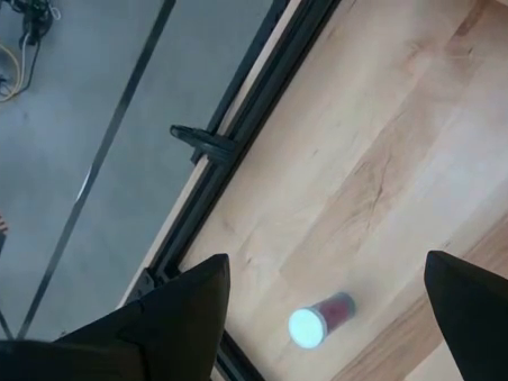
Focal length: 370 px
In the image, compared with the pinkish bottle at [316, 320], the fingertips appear higher.
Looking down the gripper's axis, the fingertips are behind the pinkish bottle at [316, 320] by 101 mm.
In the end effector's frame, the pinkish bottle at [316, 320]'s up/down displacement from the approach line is 96 mm down.
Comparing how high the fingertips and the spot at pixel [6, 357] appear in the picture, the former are higher.
